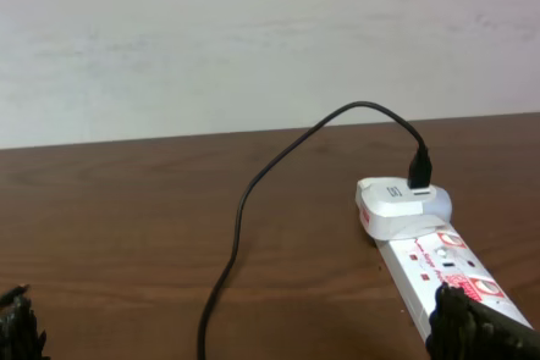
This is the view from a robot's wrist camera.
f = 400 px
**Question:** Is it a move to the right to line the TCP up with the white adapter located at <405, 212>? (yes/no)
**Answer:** Yes

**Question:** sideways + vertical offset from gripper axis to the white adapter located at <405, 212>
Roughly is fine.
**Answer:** 15 cm to the right and 8 cm down

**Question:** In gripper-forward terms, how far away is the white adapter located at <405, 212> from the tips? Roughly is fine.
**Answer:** 22 cm

